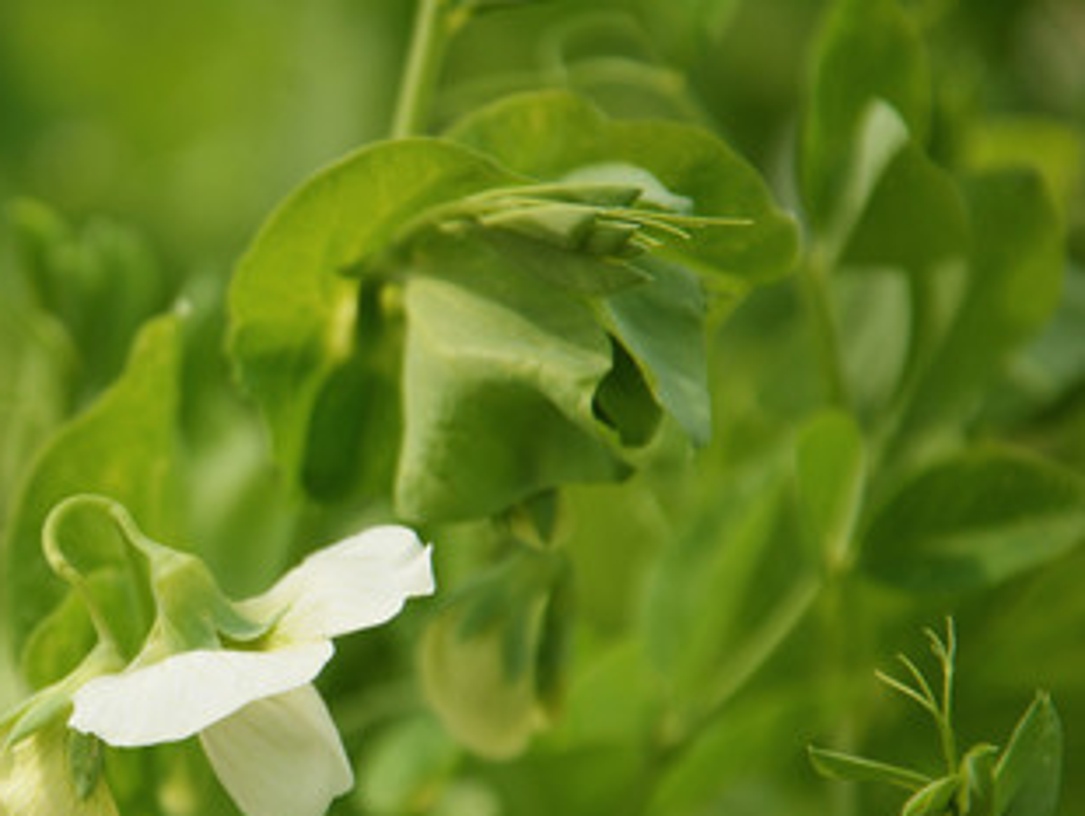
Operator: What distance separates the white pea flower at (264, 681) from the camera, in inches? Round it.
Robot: about 10 in
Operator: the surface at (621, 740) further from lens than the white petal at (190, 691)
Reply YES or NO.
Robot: YES
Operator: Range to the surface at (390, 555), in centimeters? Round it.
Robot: about 27 cm
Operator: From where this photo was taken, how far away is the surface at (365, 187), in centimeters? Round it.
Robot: about 28 cm
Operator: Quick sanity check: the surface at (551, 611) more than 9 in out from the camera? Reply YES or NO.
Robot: YES
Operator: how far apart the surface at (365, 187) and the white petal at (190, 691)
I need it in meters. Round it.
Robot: about 0.05 m
